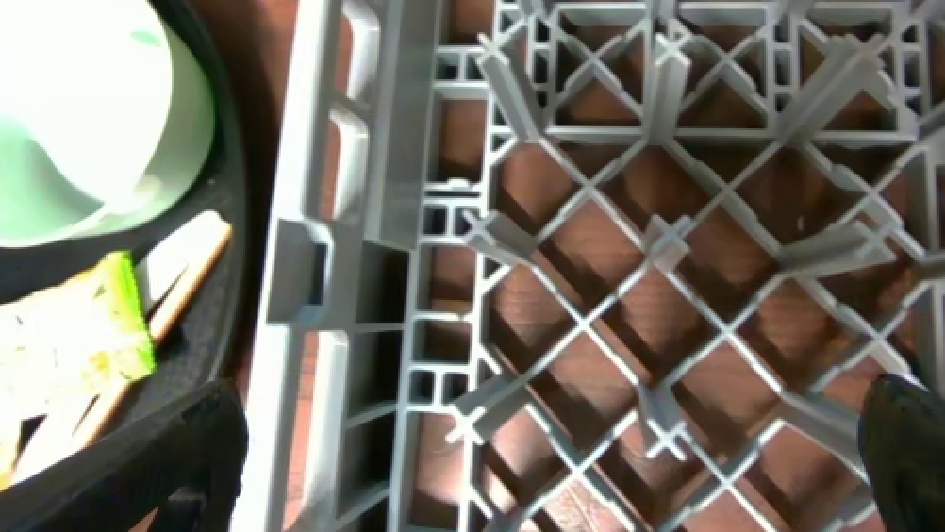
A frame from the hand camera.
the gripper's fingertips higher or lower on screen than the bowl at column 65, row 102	lower
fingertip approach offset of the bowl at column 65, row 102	20.7 centimetres
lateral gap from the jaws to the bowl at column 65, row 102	23.0 centimetres left
